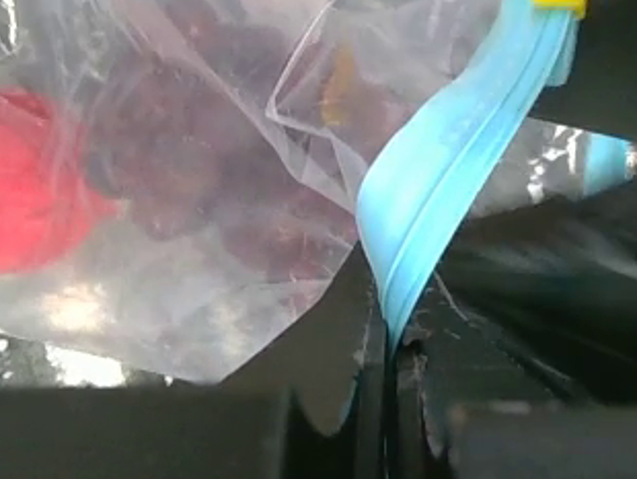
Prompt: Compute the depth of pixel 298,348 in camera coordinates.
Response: 92 mm from the camera.

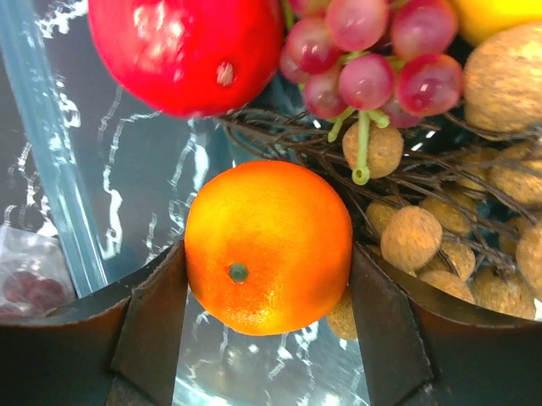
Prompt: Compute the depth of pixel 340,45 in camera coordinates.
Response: 109 mm from the camera.

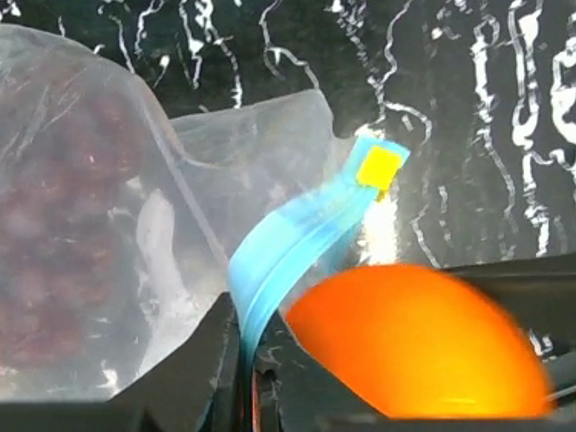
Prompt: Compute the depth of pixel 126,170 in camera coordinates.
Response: 345 mm from the camera.

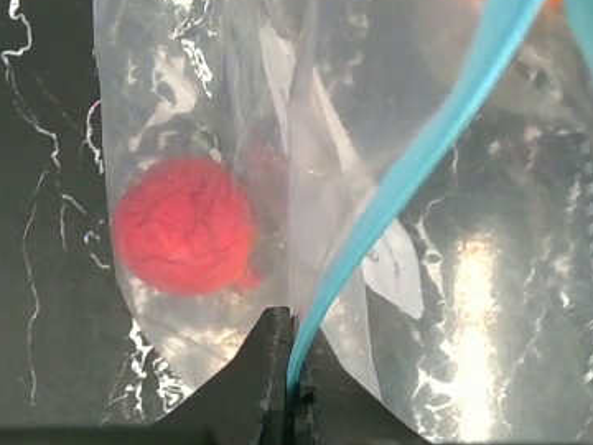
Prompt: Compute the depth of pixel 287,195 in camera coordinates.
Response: 345 mm from the camera.

